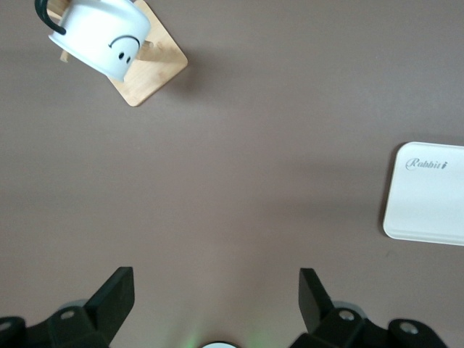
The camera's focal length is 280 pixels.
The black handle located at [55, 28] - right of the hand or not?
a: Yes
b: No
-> b
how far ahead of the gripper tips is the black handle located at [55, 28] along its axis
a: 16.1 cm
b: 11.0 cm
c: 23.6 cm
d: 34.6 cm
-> a
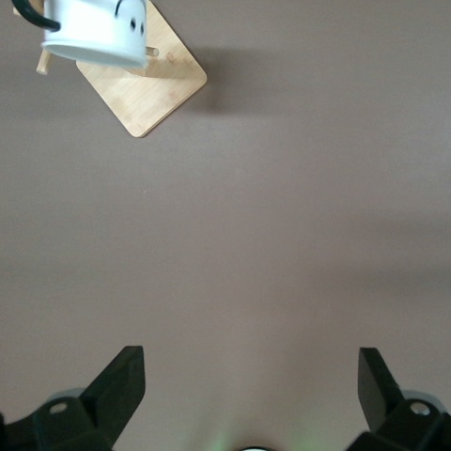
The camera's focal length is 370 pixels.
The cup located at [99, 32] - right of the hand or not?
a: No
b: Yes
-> a
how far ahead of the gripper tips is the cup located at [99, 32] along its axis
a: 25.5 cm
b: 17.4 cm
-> b
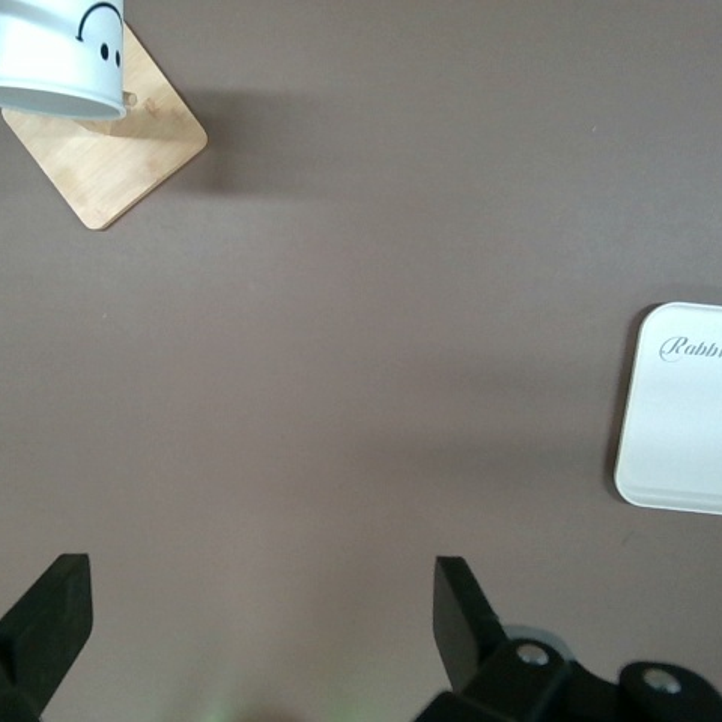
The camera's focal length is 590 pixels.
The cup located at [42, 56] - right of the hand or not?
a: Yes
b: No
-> b
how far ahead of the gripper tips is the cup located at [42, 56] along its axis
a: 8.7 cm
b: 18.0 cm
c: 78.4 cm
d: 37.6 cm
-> b
